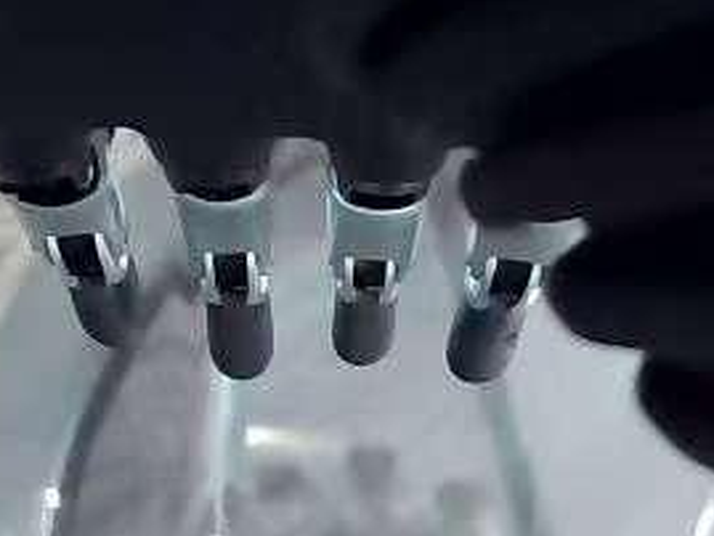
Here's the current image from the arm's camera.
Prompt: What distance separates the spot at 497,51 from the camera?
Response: ~0.068 meters

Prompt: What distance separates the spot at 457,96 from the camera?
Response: ~0.076 meters

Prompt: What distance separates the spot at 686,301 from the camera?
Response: ~0.065 meters

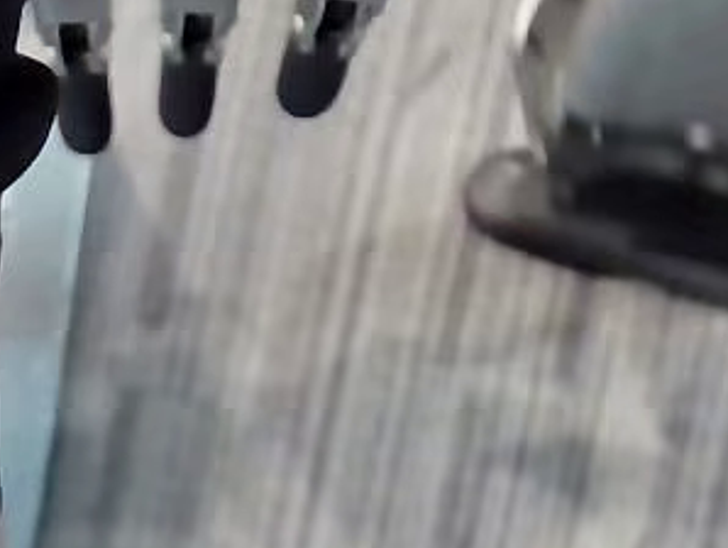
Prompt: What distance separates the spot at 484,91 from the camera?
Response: ~0.553 meters

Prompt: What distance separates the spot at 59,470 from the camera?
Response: ~0.584 meters

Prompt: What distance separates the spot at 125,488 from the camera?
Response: ~0.575 meters

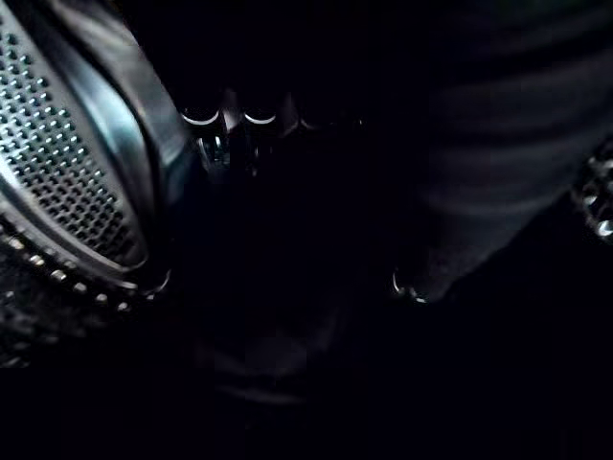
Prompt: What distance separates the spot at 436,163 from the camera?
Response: ~0.063 meters

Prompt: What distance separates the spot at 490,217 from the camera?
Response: ~0.066 meters

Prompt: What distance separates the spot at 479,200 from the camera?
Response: ~0.064 meters

